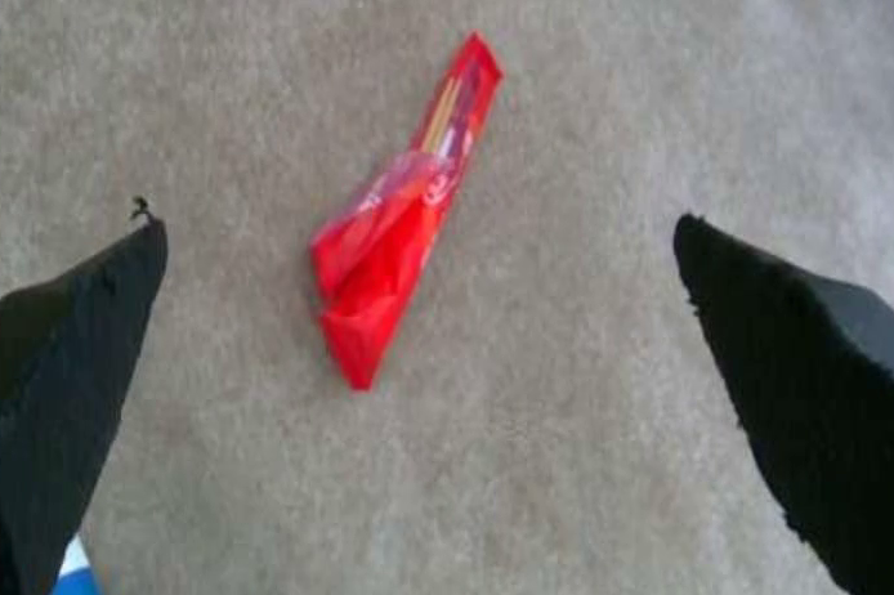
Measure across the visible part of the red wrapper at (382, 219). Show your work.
Actual size ~ 22.1 cm
Edges: (327, 342), (460, 49)
Size in pixels = sqrt((460 - 327)**2 + (342 - 49)**2) = 322 px
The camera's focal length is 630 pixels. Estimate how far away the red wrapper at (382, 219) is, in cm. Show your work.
Distance from the camera = focal length * actual size / size in pixels = 630 * 22.1 / 322 = 43.2 cm
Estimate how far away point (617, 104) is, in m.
0.604
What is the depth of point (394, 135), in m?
0.471
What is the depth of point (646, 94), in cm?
62.9
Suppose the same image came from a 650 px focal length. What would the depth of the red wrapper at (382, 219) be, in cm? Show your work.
Distance from the camera = focal length * actual size / size in pixels = 650 * 22.1 / 322 = 44.6 cm
